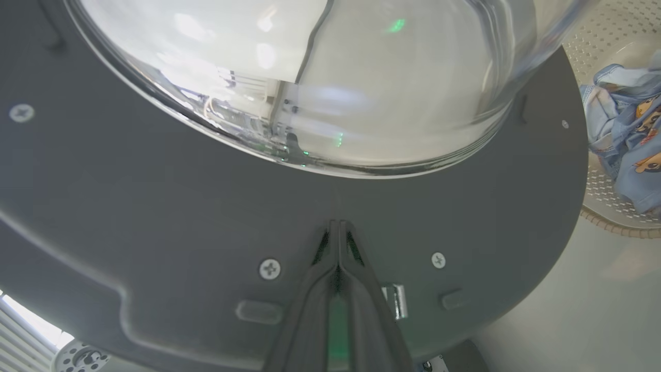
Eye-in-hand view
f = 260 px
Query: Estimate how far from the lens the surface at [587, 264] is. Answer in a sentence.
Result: It's roughly 378 mm from the lens.
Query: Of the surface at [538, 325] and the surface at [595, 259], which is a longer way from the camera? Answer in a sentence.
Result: The surface at [538, 325], it's more distant.
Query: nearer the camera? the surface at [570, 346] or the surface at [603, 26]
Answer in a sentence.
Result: The surface at [603, 26] is in front.
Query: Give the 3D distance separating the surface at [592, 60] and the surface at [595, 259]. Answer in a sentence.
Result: I get 302 mm.
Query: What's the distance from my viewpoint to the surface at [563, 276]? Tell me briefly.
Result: 409 mm.
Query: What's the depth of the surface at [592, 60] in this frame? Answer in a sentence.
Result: The depth is 357 mm.
